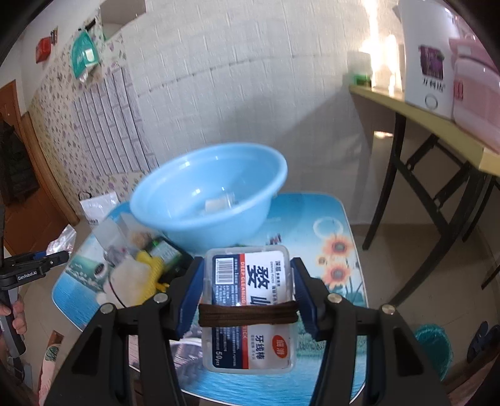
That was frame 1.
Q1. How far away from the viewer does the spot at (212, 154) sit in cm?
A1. 39.4 cm

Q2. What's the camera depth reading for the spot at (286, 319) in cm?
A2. 8.6 cm

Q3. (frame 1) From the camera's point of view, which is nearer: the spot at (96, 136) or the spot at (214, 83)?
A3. The spot at (214, 83)

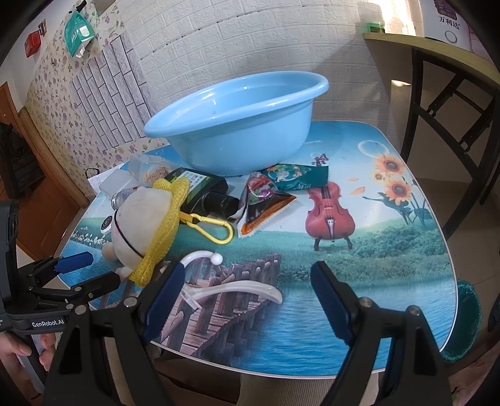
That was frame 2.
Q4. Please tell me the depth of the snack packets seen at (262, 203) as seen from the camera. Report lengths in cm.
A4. 16.6 cm

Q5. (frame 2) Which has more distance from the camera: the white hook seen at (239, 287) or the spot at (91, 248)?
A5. The spot at (91, 248)

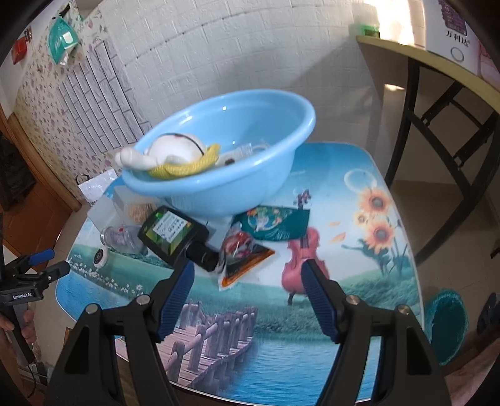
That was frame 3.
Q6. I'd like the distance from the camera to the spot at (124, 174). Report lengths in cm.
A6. 18.4 cm

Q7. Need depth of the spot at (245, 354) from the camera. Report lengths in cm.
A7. 13.2 cm

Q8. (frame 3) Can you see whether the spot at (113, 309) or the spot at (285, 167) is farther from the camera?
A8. The spot at (285, 167)

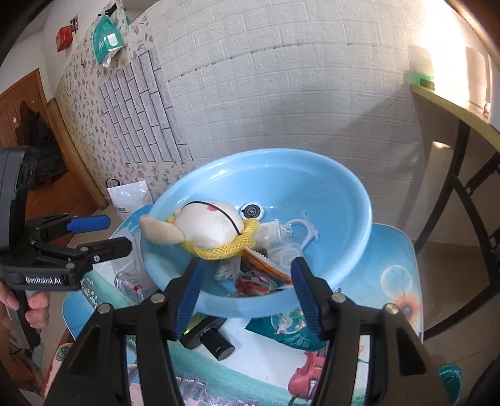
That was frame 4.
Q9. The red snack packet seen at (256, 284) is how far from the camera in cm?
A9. 15.2 cm

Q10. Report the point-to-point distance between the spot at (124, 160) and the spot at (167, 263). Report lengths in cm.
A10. 130.5 cm

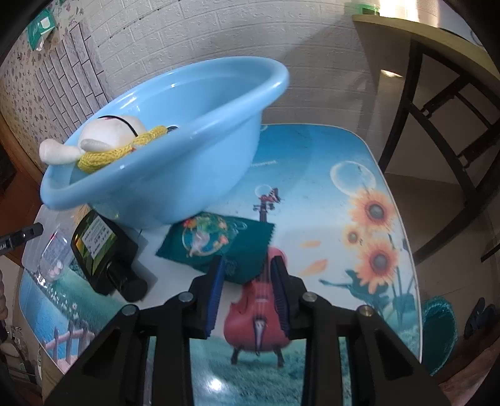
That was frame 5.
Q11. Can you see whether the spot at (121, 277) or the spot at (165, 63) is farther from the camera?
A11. The spot at (165, 63)

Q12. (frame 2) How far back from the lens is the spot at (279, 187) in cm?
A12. 19.3 cm

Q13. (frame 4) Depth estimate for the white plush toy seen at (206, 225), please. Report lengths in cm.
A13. 18.7 cm

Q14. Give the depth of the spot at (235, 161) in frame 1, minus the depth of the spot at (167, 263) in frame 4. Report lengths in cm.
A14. 21.4 cm

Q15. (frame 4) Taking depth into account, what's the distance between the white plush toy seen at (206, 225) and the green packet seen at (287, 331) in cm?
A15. 13.6 cm

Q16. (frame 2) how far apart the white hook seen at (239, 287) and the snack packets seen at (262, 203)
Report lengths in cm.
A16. 7.3 cm

